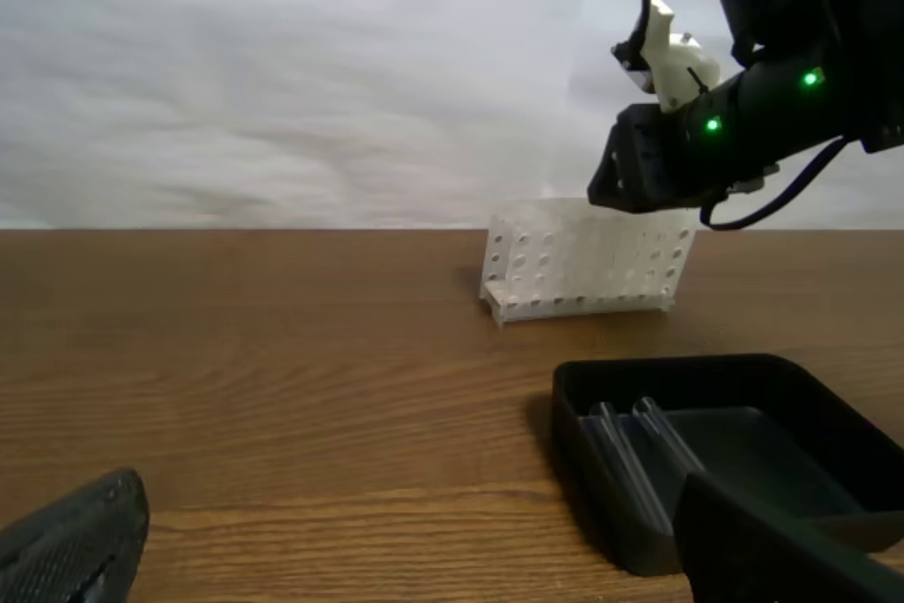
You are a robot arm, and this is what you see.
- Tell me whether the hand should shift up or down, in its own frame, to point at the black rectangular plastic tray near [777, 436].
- down
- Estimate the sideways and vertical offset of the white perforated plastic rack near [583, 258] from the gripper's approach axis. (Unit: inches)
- 5.5 inches to the right, 3.9 inches down
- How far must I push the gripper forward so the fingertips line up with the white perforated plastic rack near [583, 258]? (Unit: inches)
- 14.6 inches
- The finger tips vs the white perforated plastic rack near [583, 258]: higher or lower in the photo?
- lower
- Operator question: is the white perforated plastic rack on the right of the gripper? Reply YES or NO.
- YES
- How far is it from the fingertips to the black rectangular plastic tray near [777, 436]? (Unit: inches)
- 14.9 inches
